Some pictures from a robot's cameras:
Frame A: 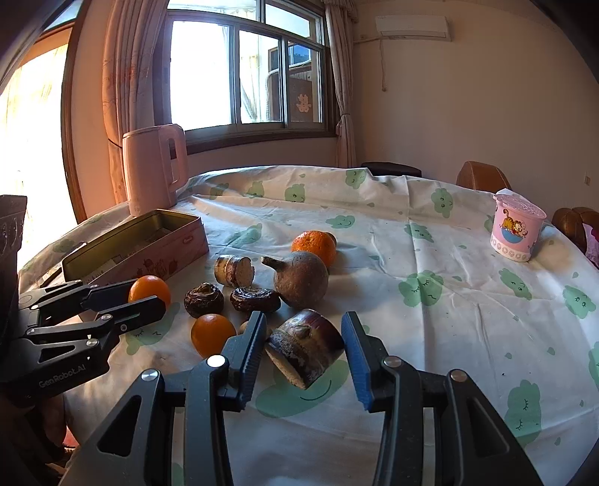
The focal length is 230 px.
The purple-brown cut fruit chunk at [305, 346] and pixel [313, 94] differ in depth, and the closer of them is the purple-brown cut fruit chunk at [305, 346].
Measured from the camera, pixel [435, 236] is 0.31 metres away.
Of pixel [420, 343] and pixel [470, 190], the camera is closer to pixel [420, 343].
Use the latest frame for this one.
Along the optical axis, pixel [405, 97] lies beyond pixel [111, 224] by 1.37 metres.
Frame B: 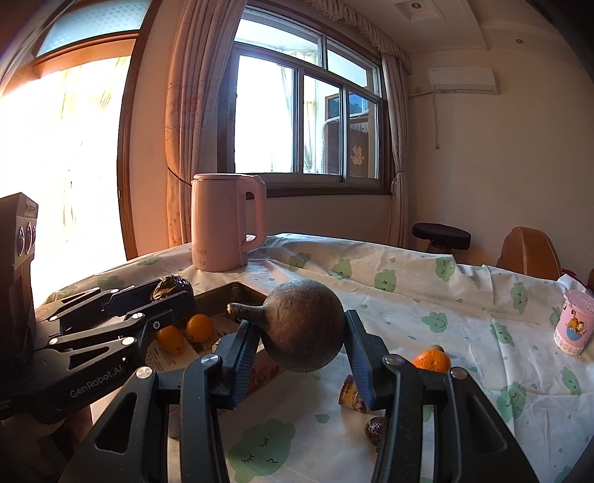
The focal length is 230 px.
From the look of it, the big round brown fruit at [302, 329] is 0.10 metres from the camera.
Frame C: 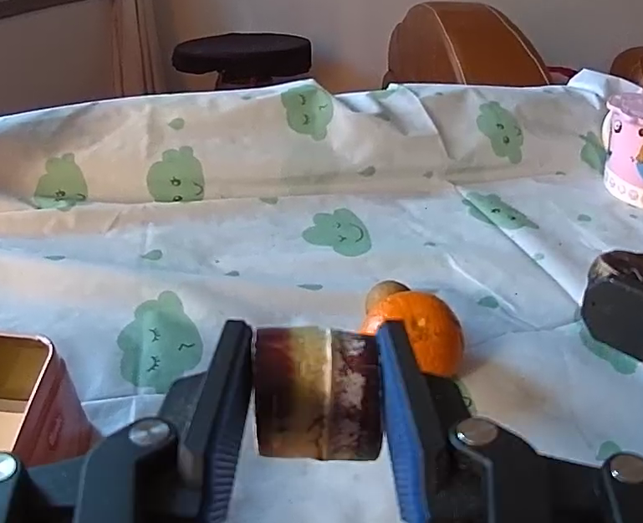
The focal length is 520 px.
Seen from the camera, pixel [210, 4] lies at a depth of 2.28 metres.
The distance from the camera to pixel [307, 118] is 0.41 metres.
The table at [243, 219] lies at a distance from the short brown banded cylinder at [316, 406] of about 0.26 metres.
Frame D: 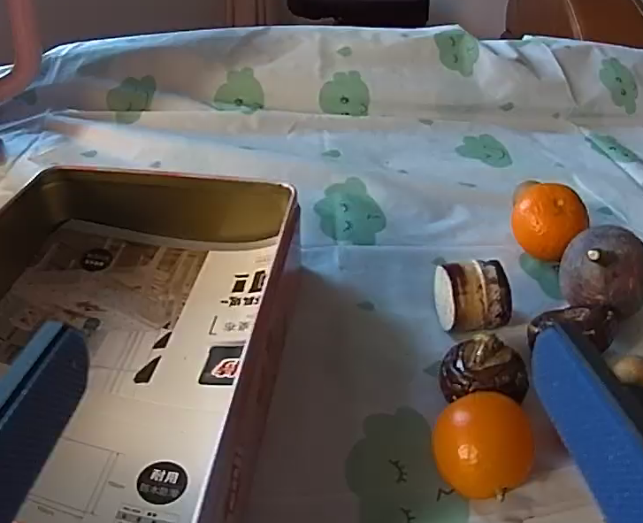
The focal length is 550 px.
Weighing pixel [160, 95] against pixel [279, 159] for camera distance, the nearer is pixel [279, 159].
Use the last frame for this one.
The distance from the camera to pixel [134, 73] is 0.45 metres.
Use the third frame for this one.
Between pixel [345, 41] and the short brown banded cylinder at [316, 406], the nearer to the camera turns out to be the short brown banded cylinder at [316, 406].
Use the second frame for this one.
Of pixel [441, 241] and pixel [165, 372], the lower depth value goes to pixel [165, 372].
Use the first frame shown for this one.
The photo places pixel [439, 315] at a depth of 0.17 metres.
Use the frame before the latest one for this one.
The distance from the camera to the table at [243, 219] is 0.35 metres.
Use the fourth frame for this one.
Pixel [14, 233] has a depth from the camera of 0.25 metres.
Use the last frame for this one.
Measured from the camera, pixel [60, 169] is 0.28 metres away.
